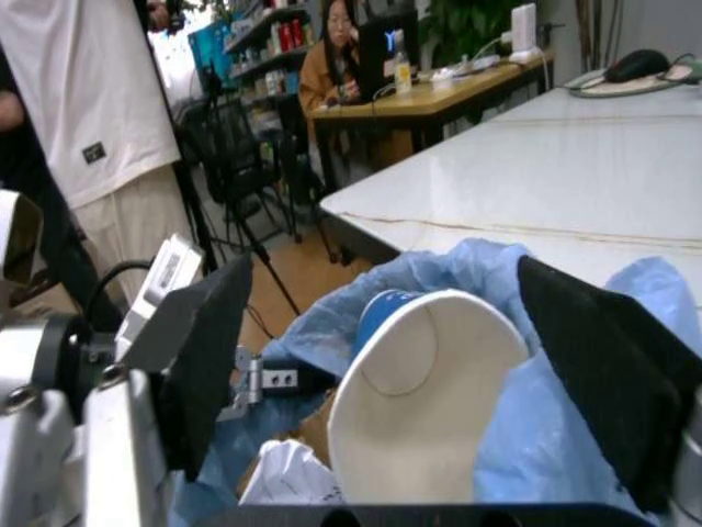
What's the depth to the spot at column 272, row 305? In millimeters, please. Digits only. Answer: 2070
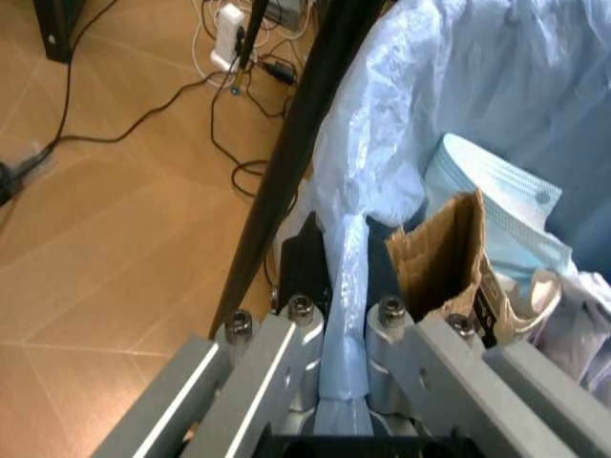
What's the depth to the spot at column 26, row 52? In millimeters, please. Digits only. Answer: 887
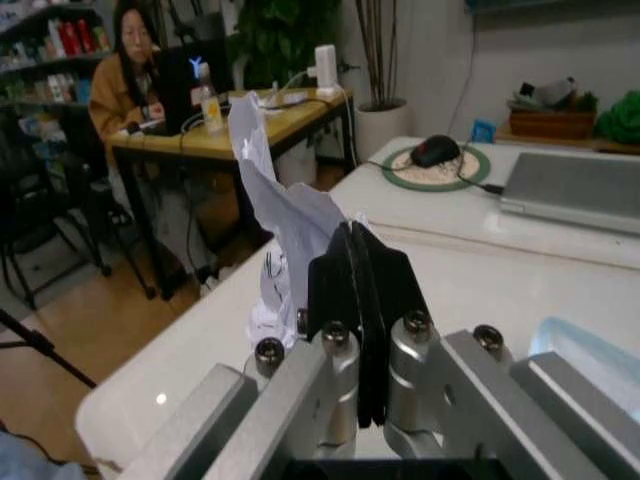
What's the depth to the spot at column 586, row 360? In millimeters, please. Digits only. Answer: 287
